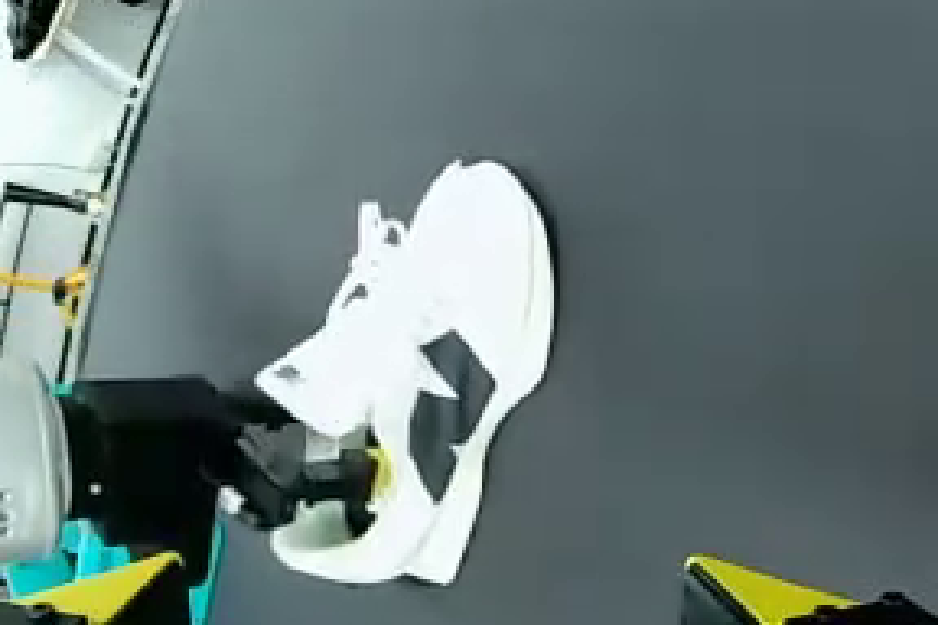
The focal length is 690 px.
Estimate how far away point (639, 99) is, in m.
0.412
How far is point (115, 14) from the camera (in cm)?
286.0
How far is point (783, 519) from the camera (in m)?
0.311
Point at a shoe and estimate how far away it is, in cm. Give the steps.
Pixel: (460, 356)
Opposite edges: (336, 579), (512, 177)
Apparent span = sqrt((512 - 336)^2 + (579 - 177)^2) = 439 px
True span ≈ 28.8 cm
Distance from the camera = focal length * true span / apparent span = 690 * 28.8 / 439 = 45.3 cm
